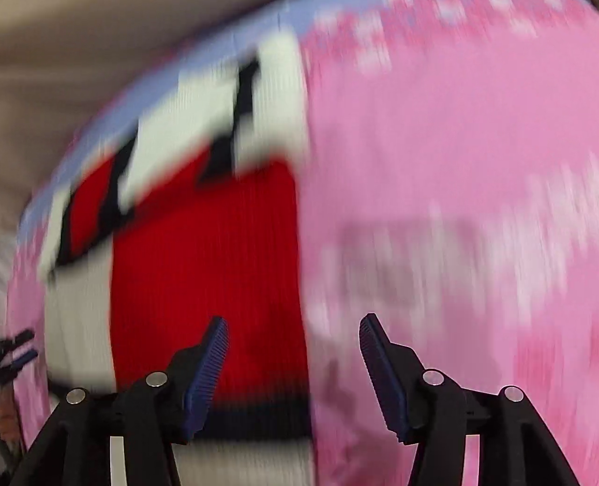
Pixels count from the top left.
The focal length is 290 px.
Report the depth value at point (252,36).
Roughly 33.3 cm from the viewpoint.
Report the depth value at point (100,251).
Roughly 32.8 cm from the viewpoint.
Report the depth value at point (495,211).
Roughly 15.9 cm from the viewpoint.
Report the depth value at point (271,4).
Roughly 34.9 cm from the viewpoint.
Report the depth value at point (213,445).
Roughly 18.3 cm from the viewpoint.
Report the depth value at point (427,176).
Roughly 18.5 cm from the viewpoint.
